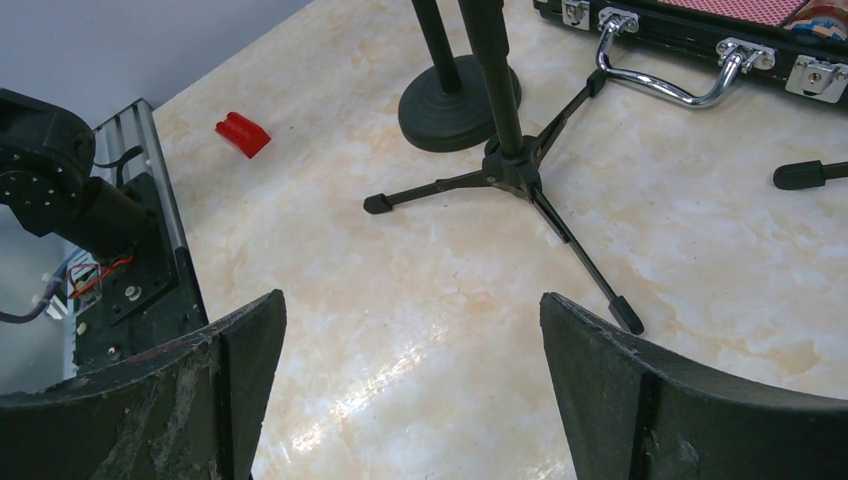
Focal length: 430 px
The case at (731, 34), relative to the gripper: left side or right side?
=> Right.
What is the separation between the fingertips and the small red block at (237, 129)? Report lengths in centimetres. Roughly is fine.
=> Approx. 39 centimetres.
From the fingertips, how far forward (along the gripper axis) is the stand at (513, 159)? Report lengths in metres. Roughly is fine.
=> Approx. 0.13 metres.
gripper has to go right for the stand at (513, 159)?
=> Yep.
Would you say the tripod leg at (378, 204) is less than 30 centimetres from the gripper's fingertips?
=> Yep.
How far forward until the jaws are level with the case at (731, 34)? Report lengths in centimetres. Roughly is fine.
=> Approx. 20 centimetres.
